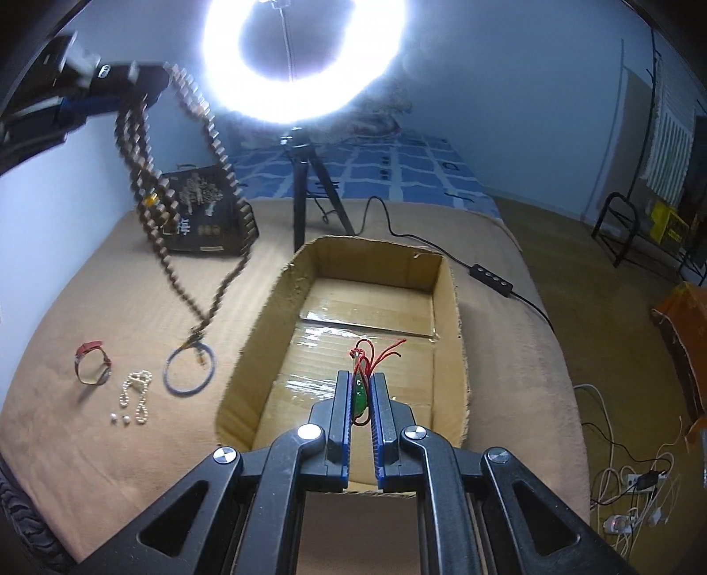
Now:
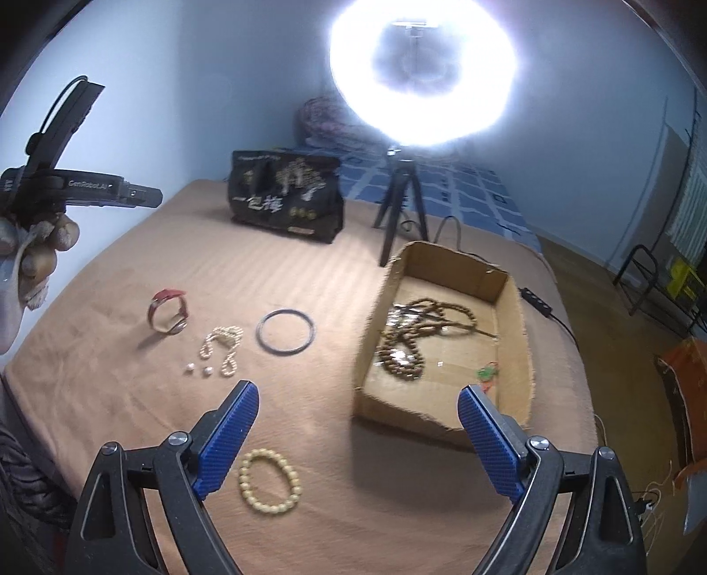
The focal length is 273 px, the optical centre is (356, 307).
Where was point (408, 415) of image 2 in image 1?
hidden
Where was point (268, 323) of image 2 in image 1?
[173, 362]
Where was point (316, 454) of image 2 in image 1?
hidden
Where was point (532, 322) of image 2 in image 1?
[486, 307]
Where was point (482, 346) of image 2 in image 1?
[414, 354]
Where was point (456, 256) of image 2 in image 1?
[372, 245]
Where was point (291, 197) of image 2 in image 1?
[196, 215]
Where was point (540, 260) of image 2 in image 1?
[497, 226]
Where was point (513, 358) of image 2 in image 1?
[448, 369]
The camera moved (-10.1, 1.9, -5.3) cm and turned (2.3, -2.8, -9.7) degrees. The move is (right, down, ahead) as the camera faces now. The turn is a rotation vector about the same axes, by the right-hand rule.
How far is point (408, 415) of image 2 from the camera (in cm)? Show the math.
Same point in image 1: hidden, so can't triangulate
Estimated depth ≈ 19.7 cm
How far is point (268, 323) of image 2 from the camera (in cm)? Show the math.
Same point in image 1: (173, 362)
Lens distortion: too large to triangulate
Estimated depth ≈ 32.7 cm
